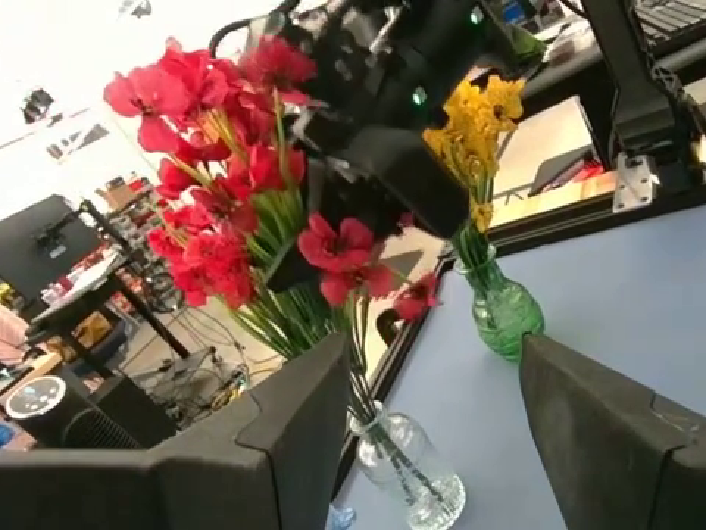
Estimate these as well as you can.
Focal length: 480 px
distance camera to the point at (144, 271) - 3.565 metres
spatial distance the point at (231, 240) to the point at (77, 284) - 3.469 metres
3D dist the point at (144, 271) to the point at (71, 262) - 0.459 metres
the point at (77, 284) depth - 3.266 metres
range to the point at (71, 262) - 3.274 metres
